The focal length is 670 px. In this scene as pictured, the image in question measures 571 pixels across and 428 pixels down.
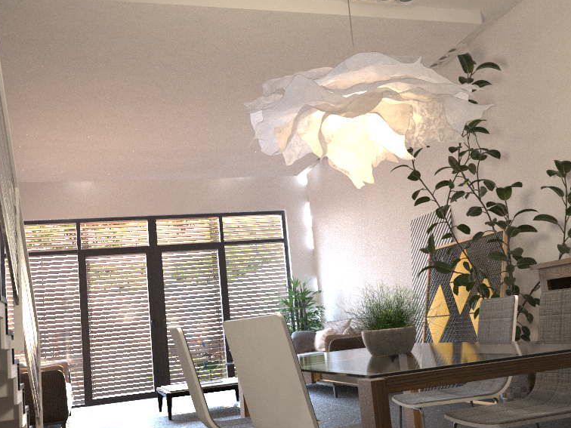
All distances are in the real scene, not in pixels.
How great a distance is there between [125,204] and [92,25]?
5715 millimetres

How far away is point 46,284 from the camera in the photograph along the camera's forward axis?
34.6 ft

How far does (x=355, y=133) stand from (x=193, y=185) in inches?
342

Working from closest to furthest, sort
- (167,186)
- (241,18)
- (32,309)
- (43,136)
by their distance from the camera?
(32,309), (241,18), (43,136), (167,186)

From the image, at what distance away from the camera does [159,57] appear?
620 centimetres

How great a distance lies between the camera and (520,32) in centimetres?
597

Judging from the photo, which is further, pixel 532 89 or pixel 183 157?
pixel 183 157

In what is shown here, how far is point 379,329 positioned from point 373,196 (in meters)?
6.47

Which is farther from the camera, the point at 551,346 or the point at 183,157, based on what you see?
the point at 183,157

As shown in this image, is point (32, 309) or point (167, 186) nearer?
point (32, 309)

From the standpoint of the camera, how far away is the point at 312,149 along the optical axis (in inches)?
113

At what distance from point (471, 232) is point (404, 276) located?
169 cm

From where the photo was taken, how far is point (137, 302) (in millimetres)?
10862

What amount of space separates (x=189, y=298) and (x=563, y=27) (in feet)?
24.5

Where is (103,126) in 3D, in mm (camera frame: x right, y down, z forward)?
(-2138, -1027, 7983)

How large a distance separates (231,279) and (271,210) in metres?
1.38

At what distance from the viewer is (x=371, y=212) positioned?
30.4ft

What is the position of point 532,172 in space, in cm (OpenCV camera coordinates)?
(221, -37, 588)

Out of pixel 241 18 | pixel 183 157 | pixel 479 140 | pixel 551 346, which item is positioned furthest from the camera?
pixel 183 157

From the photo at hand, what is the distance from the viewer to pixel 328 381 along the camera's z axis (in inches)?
94.0

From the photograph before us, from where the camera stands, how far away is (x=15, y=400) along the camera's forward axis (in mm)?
4196

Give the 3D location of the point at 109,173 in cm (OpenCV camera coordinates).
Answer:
(-263, -61, 1016)

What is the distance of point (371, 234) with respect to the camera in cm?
928
